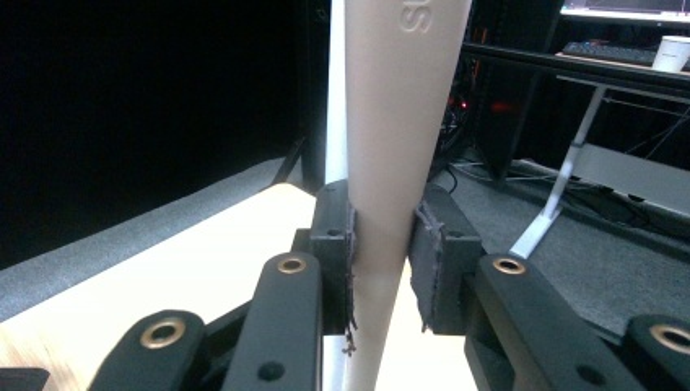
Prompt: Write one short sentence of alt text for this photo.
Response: A black robot gripper closes around a pale, upright cylinder above a light-coloured table, with a desk in the background.

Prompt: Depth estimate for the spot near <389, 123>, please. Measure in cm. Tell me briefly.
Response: The depth is 7.2 centimetres.

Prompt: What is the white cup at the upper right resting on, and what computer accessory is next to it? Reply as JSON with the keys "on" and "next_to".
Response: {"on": "desk", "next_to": "keyboard"}

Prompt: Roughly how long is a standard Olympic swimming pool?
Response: 50 metres

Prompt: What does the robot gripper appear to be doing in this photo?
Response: Gripping a beige cylindrical object

